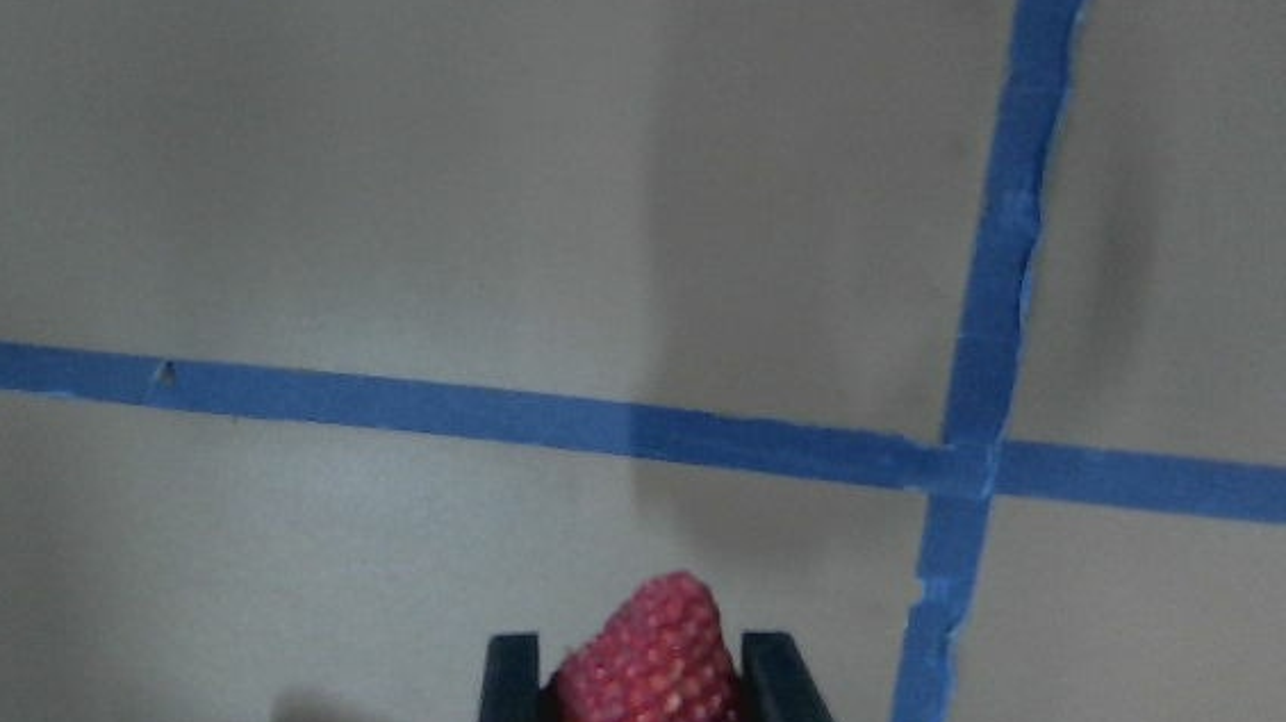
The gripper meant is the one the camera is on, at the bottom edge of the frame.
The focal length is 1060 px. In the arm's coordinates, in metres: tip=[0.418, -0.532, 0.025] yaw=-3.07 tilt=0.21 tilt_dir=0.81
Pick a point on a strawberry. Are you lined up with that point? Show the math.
Strawberry: pixel (652, 716)
Going straight down, the gripper lands at: (641, 700)
Offset right in the picture: about 0.004 m
Offset up in the picture: about 0.012 m
Picture right, in the arm's axes = (cos(yaw), sin(yaw)) = (cos(-3.07), sin(-3.07)) = (-0.997, -0.072)
Picture up, in the arm's axes = (-sin(yaw), cos(yaw)) = (0.072, -0.997)
Move = offset right * picture right + offset up * picture up = 0.004 * (-0.997, -0.072) + 0.012 * (0.072, -0.997) = (-0.003, -0.012) m
New position = tip + move = (0.418, -0.532) + (-0.003, -0.012) = (0.415, -0.544) m
Length of the move = sqrt((-0.003)^2 + (-0.012)^2) = 0.012 m
Lined up (within 0.02 m)? 0.012 < 0.02, so yes
